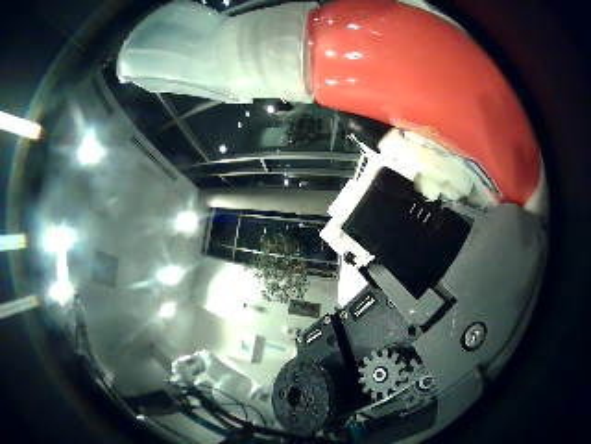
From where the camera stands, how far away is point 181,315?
2816 mm

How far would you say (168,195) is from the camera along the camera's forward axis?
8.624 ft

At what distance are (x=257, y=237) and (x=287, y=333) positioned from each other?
8.763 feet

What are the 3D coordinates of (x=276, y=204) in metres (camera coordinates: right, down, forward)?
(-0.350, -0.308, 3.102)

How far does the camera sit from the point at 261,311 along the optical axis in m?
3.048

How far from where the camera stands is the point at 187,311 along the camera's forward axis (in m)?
2.961

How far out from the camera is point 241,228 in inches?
162.22

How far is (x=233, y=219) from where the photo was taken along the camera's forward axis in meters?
4.248

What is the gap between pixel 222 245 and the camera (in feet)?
13.036

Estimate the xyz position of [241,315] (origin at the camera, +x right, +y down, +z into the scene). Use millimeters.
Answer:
(-1300, 2490, 3009)

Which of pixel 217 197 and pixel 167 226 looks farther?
pixel 217 197

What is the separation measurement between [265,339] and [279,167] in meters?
4.073

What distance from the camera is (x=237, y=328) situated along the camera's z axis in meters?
2.853

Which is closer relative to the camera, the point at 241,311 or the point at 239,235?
the point at 241,311

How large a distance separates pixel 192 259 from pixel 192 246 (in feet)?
1.281

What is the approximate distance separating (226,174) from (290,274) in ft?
8.647

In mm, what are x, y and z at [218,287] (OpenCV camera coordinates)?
(-2007, 1913, 3340)

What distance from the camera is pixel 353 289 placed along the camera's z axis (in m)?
0.784

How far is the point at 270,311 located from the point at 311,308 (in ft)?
3.292

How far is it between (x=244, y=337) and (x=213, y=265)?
85.89 inches

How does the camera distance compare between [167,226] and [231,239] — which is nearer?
[167,226]
